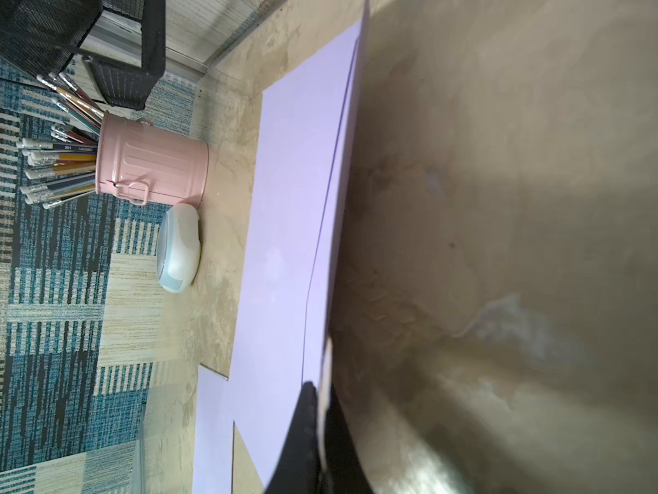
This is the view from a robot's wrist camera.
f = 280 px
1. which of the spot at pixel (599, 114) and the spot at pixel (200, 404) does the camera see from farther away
For the spot at pixel (599, 114) versus the spot at pixel (200, 404), the deeper object is the spot at pixel (200, 404).
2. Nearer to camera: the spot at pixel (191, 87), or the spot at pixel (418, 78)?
In this photo, of the spot at pixel (191, 87) and the spot at pixel (418, 78), the one closer to the camera is the spot at pixel (418, 78).
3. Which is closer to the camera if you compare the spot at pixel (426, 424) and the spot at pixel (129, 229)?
Of the spot at pixel (426, 424) and the spot at pixel (129, 229), nearest the camera position is the spot at pixel (426, 424).
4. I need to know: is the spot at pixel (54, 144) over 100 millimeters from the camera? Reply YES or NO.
YES.
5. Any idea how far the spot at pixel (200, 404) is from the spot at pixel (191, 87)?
The estimated distance from the spot at pixel (191, 87) to the spot at pixel (200, 404) is 524 millimeters.
